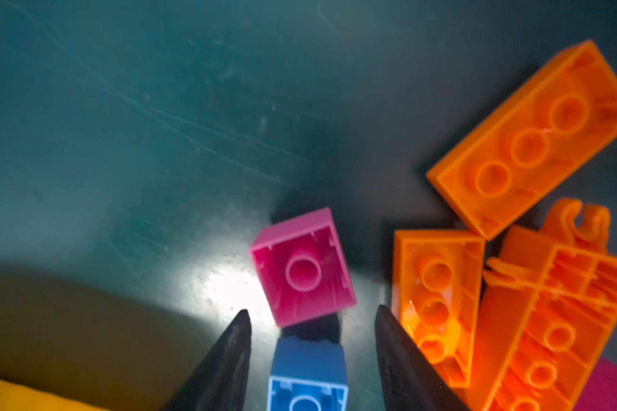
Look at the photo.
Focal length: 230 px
To line up on the light-blue plastic brick at (307, 370), the camera view shows the gripper should go down.
